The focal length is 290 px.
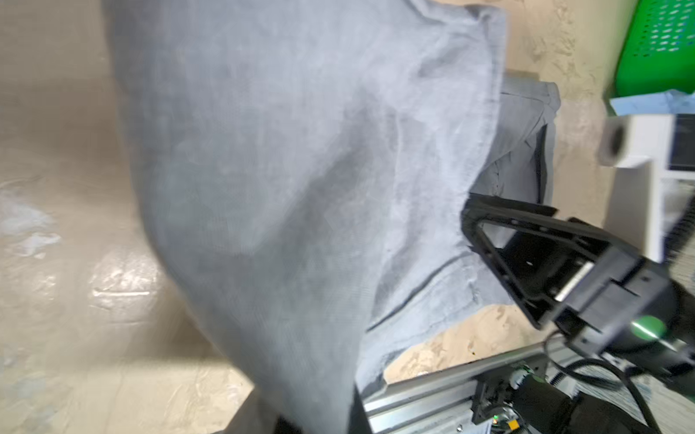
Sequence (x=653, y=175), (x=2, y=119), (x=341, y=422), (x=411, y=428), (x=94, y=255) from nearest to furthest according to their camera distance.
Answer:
(x=341, y=422) < (x=2, y=119) < (x=94, y=255) < (x=653, y=175) < (x=411, y=428)

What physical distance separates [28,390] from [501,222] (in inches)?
11.55

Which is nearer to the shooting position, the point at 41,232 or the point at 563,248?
the point at 41,232

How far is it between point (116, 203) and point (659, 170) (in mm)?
316

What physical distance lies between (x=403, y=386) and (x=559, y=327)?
0.190 m

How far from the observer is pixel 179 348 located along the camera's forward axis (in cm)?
18.7

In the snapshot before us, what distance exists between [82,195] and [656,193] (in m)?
0.326

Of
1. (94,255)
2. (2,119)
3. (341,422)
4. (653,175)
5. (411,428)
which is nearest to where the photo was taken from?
(341,422)

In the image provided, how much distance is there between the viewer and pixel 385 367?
0.302 metres

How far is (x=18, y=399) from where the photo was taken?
0.473ft

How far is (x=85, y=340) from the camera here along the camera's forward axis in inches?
6.13

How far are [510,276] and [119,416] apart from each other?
26.4 centimetres

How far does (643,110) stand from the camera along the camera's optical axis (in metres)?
0.423

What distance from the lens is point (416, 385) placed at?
354mm

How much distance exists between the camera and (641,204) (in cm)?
19.9

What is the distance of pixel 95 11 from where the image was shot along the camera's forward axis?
0.414 feet

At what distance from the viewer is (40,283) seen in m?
0.138

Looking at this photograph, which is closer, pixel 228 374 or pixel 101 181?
pixel 101 181

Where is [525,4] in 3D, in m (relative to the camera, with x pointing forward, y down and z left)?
(0.307, -0.203, -0.180)

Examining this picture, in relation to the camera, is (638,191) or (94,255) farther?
(638,191)

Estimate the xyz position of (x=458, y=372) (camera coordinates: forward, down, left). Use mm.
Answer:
(400, 187, -140)

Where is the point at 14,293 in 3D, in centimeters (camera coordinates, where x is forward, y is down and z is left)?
(13.3, 3.7, 16.8)
